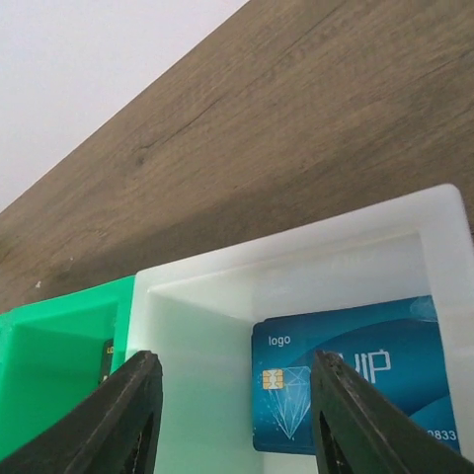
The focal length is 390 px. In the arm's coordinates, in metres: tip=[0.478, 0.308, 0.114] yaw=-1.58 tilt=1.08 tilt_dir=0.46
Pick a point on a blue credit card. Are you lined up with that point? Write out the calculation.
Blue credit card: at (388, 341)
Where the gripper would land if lowered straight down: (383, 398)
Gap right in the image ≈ 0.013 m
Gap up in the image ≈ 0.018 m
Image right, in the arm's axes = (cos(yaw), sin(yaw)) = (cos(-1.58), sin(-1.58)) = (-0.009, -1.000)
Image up, in the arm's axes = (-sin(yaw), cos(yaw)) = (1.000, -0.009)
Move = gap right × image right + gap up × image up = 0.013 × (-0.009, -1.000) + 0.018 × (1.000, -0.009) = (0.018, -0.013) m
Target = tip + move = (0.478, 0.308) + (0.018, -0.013) = (0.496, 0.295) m
Distance to move = √(0.018² + (-0.013)²) = 0.022 m
Lined up (within 0.02 m)? 0.022 ≥ 0.02, so no
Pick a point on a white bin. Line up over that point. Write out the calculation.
White bin: at (404, 247)
Where the gripper would land if lowered straight down: (383, 398)
Gap right in the image ≈ 0.038 m
Gap up in the image ≈ 0.034 m
Image right, in the arm's axes = (cos(yaw), sin(yaw)) = (cos(-1.58), sin(-1.58)) = (-0.009, -1.000)
Image up, in the arm's axes = (-sin(yaw), cos(yaw)) = (1.000, -0.009)
Move = gap right × image right + gap up × image up = 0.038 × (-0.009, -1.000) + 0.034 × (1.000, -0.009) = (0.034, -0.038) m
Target = tip + move = (0.478, 0.308) + (0.034, -0.038) = (0.512, 0.270) m
Distance to move = √(0.034² + (-0.038)²) = 0.051 m
Lined up to begin with (within 0.02 m)? 0.051 ≥ 0.02, so no
